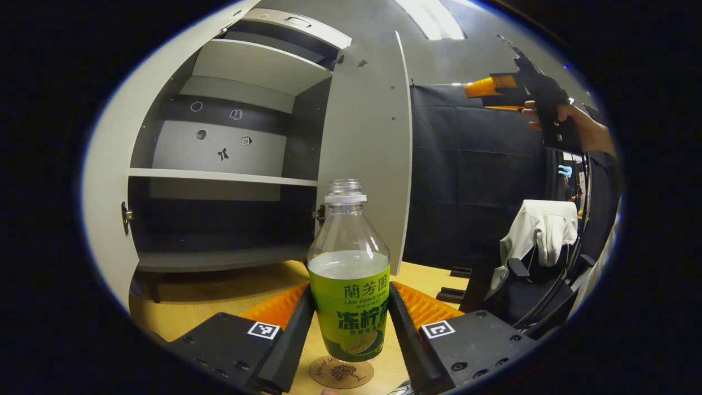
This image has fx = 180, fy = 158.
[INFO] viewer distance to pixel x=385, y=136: 0.35 m
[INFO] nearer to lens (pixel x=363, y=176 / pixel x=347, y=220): Pixel x=347, y=220
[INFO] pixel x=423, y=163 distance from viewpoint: 1.16 m
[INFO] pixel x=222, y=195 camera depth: 0.50 m
